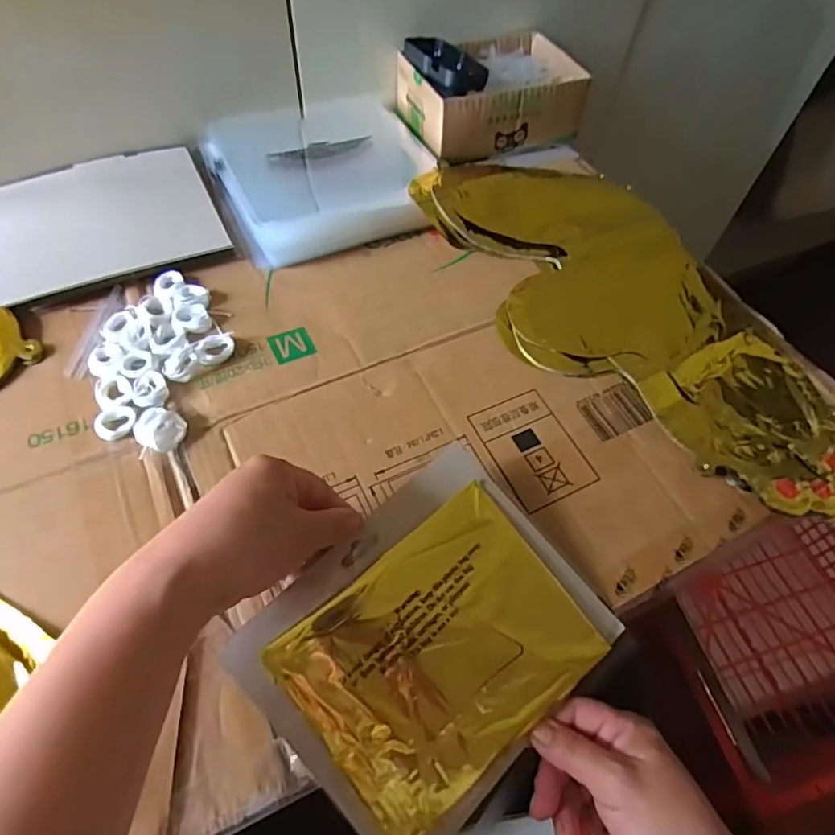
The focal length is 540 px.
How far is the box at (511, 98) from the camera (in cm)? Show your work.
Edges: (396, 109), (591, 79)
True size ≈ 22.7 cm
Size in the image = sqrt((591 - 396)^2 + (109 - 79)^2) = 197 px
Distance from the camera = focal length * true size / size in the image = 540 * 22.7 / 197 = 62.2 cm
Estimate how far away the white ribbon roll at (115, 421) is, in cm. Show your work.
Edges: (93, 423), (135, 423)
True size ≈ 3.1 cm
Size in the image = 135 - 93 = 42 px
Distance from the camera = focal length * true size / size in the image = 540 * 3.1 / 42 = 39.9 cm
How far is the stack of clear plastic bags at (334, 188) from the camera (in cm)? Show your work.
Edges: (230, 213), (432, 155)
True size ≈ 22.3 cm
Size in the image = sqrt((432 - 230)^2 + (213 - 155)^2) = 210 px
Distance from the camera = focal length * true size / size in the image = 540 * 22.3 / 210 = 57.3 cm
